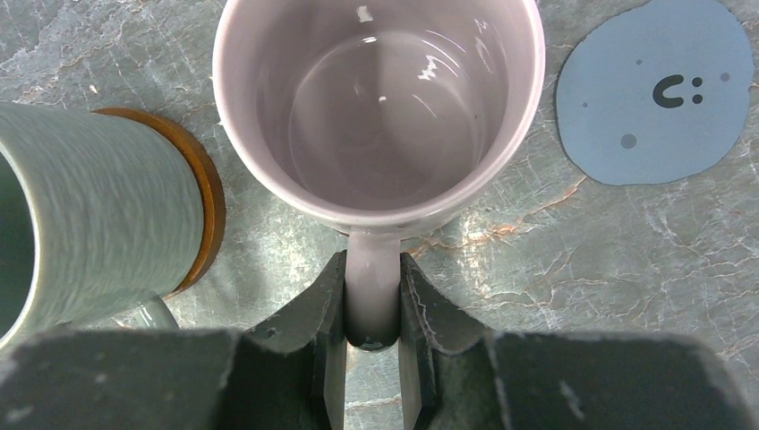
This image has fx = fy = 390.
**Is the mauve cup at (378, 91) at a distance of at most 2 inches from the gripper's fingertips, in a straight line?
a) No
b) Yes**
a

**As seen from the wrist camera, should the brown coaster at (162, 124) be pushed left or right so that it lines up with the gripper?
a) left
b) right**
b

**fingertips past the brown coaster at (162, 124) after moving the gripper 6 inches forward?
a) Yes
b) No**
a

